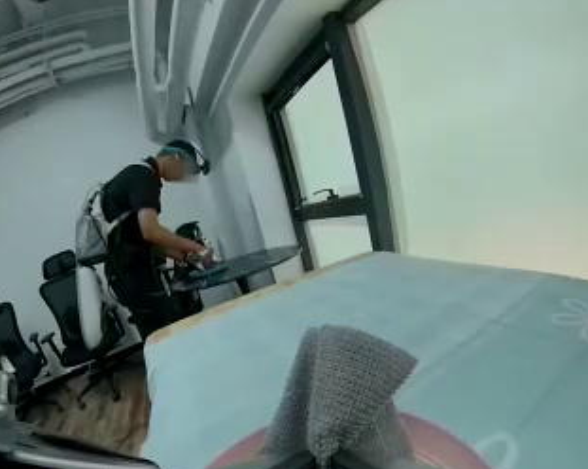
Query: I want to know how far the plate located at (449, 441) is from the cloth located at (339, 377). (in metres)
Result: About 0.158 m
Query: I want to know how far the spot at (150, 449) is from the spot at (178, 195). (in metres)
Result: About 2.735 m
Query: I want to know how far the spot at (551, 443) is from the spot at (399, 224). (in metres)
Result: About 1.207 m
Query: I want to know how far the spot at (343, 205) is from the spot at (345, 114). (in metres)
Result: About 0.511 m
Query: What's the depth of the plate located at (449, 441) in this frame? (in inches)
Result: About 6.5 in
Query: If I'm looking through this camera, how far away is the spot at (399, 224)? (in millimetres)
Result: About 1297 mm
